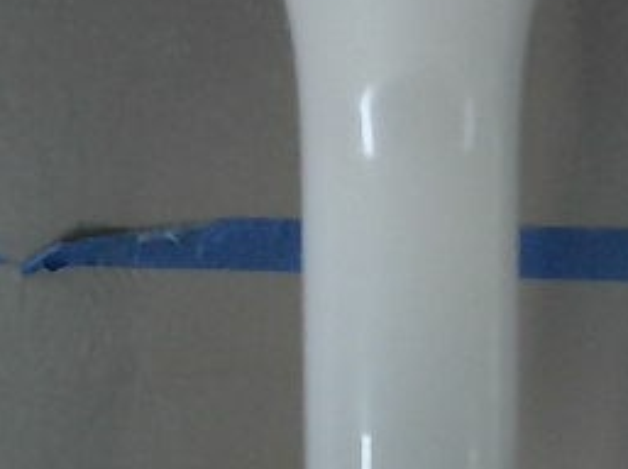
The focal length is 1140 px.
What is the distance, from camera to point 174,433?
21.0 centimetres

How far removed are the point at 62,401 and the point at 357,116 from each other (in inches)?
4.21

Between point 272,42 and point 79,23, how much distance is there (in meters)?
0.031

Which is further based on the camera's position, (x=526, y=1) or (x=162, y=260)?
(x=162, y=260)

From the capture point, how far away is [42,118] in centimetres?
19.0

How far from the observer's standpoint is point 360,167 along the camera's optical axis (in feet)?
0.409

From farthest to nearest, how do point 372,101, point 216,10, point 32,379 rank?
1. point 32,379
2. point 216,10
3. point 372,101

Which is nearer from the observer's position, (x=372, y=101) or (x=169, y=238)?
(x=372, y=101)

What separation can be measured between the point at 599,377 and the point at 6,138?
0.113 m

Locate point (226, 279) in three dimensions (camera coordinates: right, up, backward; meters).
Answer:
(-0.015, -0.008, -0.200)

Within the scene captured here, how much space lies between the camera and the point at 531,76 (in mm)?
188

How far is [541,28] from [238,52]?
4.9cm

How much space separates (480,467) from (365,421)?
1.4 centimetres

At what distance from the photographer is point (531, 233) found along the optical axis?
198 mm

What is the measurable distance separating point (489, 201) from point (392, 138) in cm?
1.3

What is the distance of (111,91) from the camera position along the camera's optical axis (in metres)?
0.189

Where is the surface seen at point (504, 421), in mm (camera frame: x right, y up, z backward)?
(22, -22, -131)

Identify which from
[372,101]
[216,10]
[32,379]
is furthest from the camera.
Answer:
[32,379]

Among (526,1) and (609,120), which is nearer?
(526,1)

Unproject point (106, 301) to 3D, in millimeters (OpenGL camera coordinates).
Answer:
(-37, -12, -201)

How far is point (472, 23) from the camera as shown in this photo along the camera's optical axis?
0.123 meters

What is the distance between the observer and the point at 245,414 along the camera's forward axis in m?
0.209

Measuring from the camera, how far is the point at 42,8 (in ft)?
0.604
